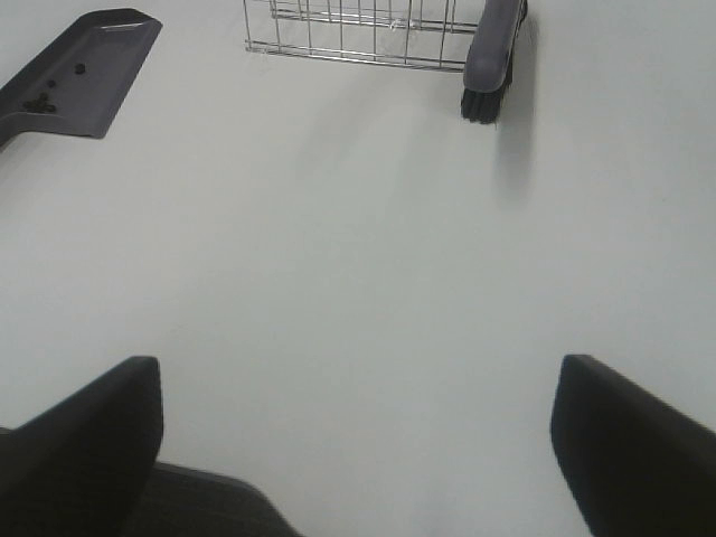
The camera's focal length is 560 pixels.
Robot: what's my move to the brush located at (x=492, y=63) in my own frame, on all axes, in centimetres? Roughly is fine. Answer in a sentence.
=> To bring the fingertips to the brush located at (x=492, y=63), the gripper must move 9 cm right, 6 cm up and 28 cm forward.
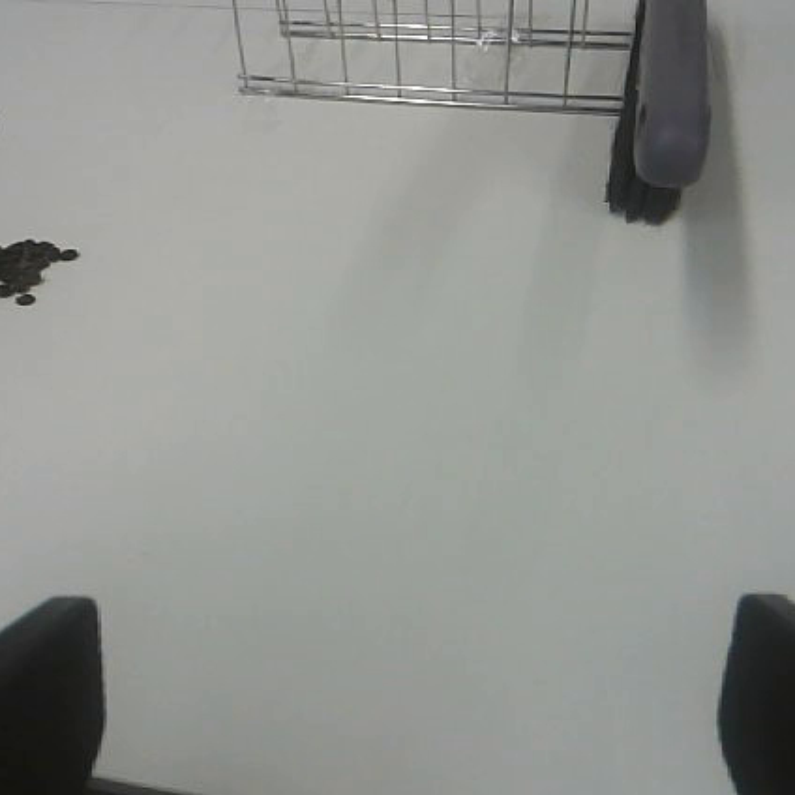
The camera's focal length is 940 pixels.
Robot: what's my move to the brush located at (x=660, y=105) in my own frame, on all axes, in centimetres? Roughly is fine. Answer in a sentence.
=> To bring the fingertips to the brush located at (x=660, y=105), the gripper must move 10 cm right, 5 cm up and 28 cm forward.
